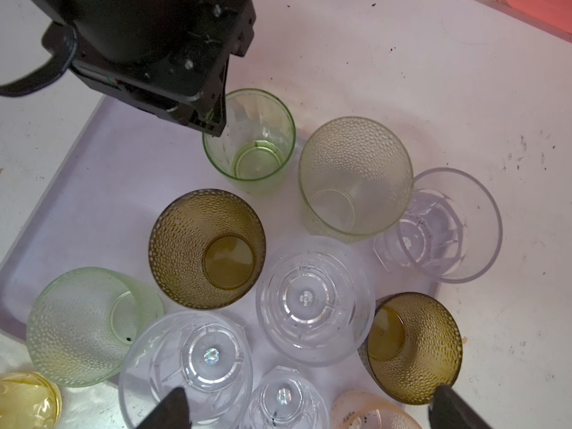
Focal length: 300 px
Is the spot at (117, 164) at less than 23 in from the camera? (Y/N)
Y
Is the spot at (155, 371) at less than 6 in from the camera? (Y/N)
N
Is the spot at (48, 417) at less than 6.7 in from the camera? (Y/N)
N
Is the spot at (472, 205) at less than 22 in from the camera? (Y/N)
Y
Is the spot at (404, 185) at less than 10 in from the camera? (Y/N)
Y
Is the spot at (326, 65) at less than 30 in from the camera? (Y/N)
Y
